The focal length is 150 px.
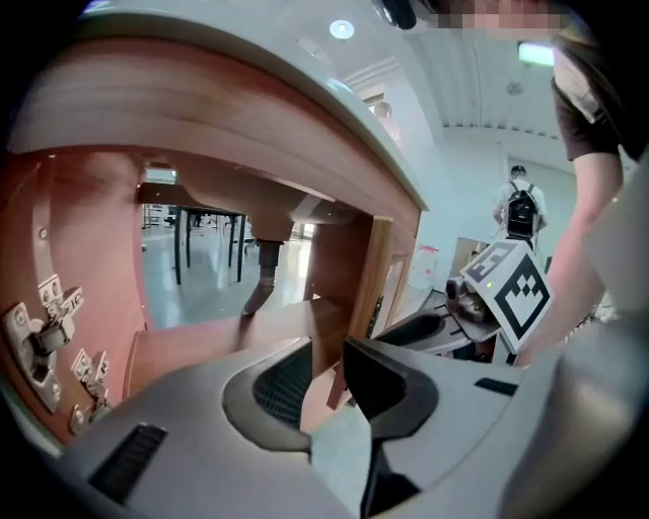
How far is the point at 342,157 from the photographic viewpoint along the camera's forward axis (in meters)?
0.118

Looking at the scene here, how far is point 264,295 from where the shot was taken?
31.4 centimetres

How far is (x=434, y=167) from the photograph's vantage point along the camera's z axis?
2.098 meters

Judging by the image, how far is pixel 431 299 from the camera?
1.680m

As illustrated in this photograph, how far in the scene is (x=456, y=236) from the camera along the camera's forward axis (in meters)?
1.968

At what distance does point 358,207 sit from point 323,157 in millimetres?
65

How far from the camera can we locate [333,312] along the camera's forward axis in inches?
18.31

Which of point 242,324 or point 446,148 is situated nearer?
point 242,324

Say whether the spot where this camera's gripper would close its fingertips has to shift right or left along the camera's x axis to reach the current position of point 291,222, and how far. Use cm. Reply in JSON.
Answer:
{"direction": "left", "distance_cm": 6.9}

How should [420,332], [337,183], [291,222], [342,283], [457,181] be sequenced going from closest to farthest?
[337,183] < [420,332] < [291,222] < [342,283] < [457,181]

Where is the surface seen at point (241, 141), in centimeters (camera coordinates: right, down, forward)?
(-4.6, -6.6, 6.4)

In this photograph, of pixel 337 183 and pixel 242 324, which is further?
pixel 242 324

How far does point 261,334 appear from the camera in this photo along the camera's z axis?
1.001ft

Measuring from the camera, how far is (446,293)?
0.154 meters

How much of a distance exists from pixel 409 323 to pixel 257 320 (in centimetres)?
33.2

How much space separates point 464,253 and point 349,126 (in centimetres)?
271.0

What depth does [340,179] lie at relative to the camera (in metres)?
0.125

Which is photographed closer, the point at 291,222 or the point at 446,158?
the point at 291,222

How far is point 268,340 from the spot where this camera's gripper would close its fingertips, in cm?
25.1

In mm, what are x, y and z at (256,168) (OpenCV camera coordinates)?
(-41, -55, 78)

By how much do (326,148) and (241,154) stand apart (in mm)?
65

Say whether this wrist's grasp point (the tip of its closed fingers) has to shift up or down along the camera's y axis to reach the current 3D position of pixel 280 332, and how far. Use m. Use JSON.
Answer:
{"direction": "down", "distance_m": 0.110}

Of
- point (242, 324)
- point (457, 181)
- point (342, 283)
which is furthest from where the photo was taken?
point (457, 181)

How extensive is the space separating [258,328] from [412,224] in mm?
419

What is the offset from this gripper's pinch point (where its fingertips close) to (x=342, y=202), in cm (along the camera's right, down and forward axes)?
(0.7, -10.9, 2.8)

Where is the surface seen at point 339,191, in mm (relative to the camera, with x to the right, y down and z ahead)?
(12, -63, 129)

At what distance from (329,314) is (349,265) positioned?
6.71 inches
